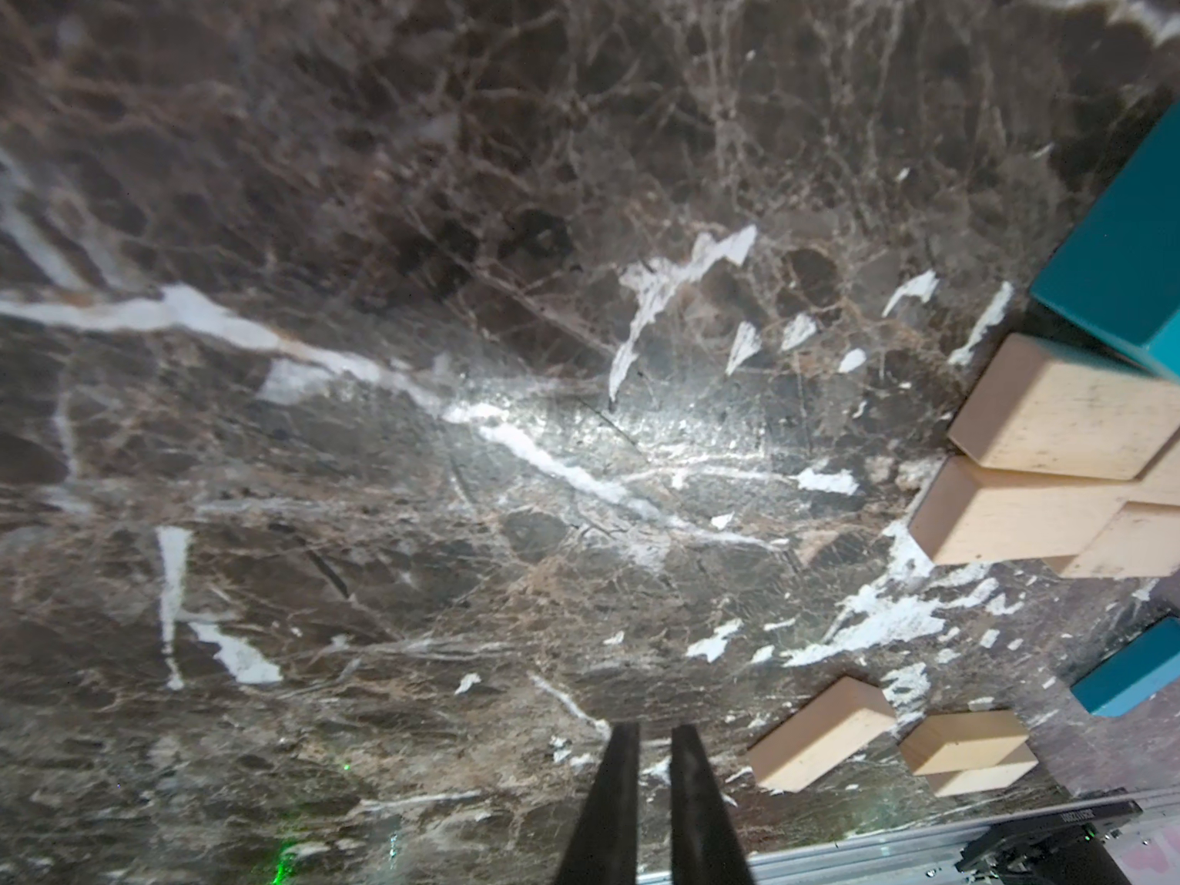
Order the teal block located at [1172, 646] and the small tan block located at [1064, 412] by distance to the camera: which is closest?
the small tan block
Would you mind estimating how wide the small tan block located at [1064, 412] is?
3.2 centimetres
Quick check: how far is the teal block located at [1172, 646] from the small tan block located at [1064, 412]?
21.2 centimetres
